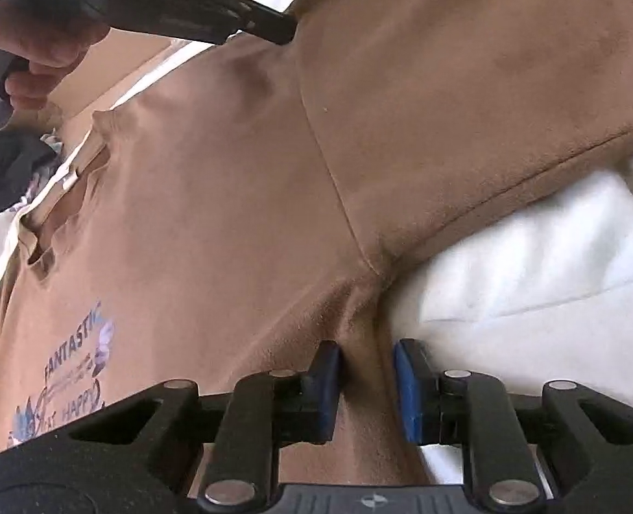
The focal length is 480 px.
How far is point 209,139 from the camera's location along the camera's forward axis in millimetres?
265

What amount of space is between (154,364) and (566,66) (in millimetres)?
218

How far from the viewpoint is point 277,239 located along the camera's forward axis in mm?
193

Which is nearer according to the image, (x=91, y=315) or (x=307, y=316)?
(x=307, y=316)

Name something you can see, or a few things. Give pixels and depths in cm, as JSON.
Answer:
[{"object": "white cloth", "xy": [576, 266], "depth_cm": 11.4}, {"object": "T-shirt", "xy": [265, 201], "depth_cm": 20.6}]

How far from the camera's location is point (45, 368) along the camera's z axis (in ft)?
1.089

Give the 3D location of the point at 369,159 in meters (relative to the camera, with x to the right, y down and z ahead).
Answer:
(0.019, -0.036, 0.173)

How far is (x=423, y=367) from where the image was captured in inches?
4.16

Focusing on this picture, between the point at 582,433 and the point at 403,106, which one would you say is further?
the point at 403,106

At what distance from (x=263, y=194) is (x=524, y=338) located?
130 millimetres

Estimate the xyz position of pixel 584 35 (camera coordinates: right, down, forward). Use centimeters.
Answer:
(8.6, -7.3, 12.7)

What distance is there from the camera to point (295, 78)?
0.226 m

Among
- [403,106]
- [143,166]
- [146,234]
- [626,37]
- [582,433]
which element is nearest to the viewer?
[582,433]

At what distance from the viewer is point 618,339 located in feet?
0.332

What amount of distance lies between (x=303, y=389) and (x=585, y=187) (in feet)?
0.301

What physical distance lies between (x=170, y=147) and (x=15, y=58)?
0.413 ft

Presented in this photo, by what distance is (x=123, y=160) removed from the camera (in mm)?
354

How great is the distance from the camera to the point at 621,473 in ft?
0.171
